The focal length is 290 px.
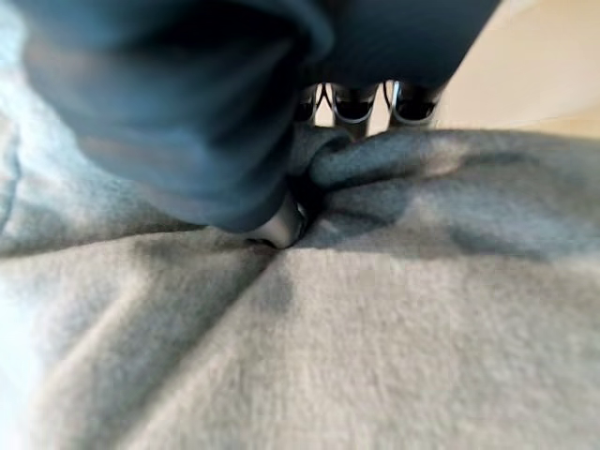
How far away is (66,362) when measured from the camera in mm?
64

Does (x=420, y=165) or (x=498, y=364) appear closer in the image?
(x=498, y=364)

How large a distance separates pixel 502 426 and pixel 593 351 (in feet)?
0.080

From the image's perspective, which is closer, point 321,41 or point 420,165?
point 321,41

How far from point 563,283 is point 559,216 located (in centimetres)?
1.6

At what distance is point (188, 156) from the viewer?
5.3 cm

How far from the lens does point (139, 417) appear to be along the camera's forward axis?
0.203 ft

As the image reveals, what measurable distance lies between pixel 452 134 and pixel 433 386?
0.206 feet

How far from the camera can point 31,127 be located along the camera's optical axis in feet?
0.235

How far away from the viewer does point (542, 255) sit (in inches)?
2.72

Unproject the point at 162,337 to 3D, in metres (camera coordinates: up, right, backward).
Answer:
(-0.022, -0.029, -0.069)

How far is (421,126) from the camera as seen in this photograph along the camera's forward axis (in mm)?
98

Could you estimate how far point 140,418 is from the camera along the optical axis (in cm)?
6.2

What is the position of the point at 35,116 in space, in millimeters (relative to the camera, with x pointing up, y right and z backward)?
(29, -58, -68)

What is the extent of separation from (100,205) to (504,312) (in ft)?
0.332

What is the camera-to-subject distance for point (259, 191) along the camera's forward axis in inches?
2.55

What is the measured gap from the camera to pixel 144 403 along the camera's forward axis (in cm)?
6.3

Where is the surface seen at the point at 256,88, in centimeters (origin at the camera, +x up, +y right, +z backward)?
(2.7, -0.5, -5.2)

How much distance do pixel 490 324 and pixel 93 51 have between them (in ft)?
0.285

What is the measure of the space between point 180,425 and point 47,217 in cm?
6.5
